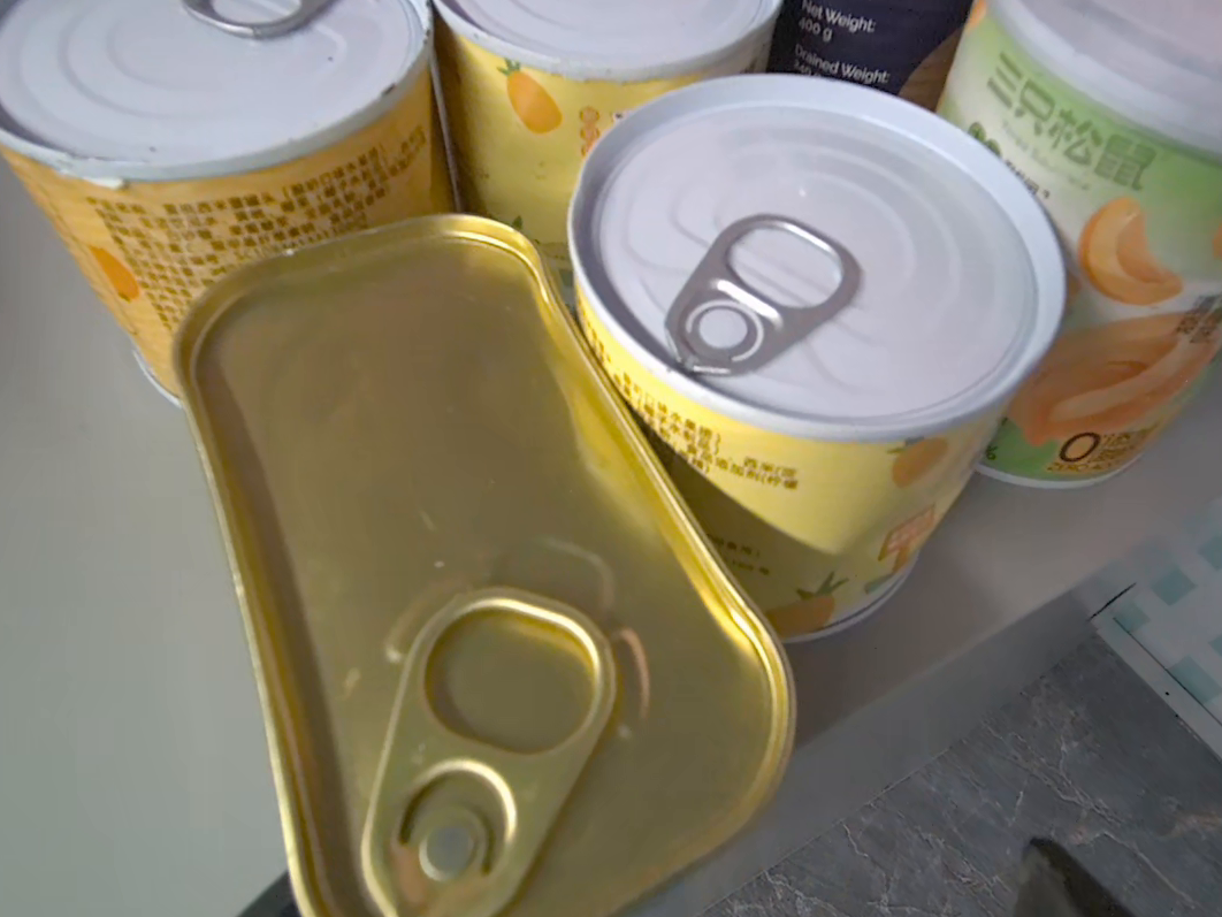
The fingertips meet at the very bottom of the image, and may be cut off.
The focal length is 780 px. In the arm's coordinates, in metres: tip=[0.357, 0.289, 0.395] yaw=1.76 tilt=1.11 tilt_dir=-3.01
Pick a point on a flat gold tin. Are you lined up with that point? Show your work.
Flat gold tin: at (436, 575)
Going straight down, the gripper lands at: (675, 900)
Error right in the picture ≈ -0.032 m
Error up in the picture ≈ 0.031 m
Picture right, in the arm's axes = (cos(yaw), sin(yaw)) = (cos(1.76), sin(1.76)) = (-0.188, 0.982)
Picture up, in the arm's axes = (-sin(yaw), cos(yaw)) = (-0.982, -0.188)
Move = error right × picture right + error up × picture up = -0.032 × (-0.188, 0.982) + 0.031 × (-0.982, -0.188) = (-0.024, -0.037) m
Target = tip + move = (0.357, 0.289) + (-0.024, -0.037) = (0.333, 0.252) m
Length of the move = √((-0.024)² + (-0.037)²) = 0.044 m
Lined up (within 0.02 m)? 0.044 ≥ 0.02, so no
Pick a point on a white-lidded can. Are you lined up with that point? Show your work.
White-lidded can: at (1190, 96)
Going straight down, the gripper lands at: (675, 900)
Error right in the picture ≈ 0.065 m
Error up in the picture ≈ 0.083 m
Picture right, in the arm's axes = (cos(yaw), sin(yaw)) = (cos(1.76), sin(1.76)) = (-0.188, 0.982)
Picture up, in the arm's axes = (-sin(yaw), cos(yaw)) = (-0.982, -0.188)
Move = error right × picture right + error up × picture up = 0.065 × (-0.188, 0.982) + 0.083 × (-0.982, -0.188) = (-0.094, 0.048) m
Target = tip + move = (0.357, 0.289) + (-0.094, 0.048) = (0.263, 0.337) m
Length of the move = √((-0.094)² + 0.048²) = 0.106 m
Lined up (within 0.02 m)? 0.106 ≥ 0.02, so no
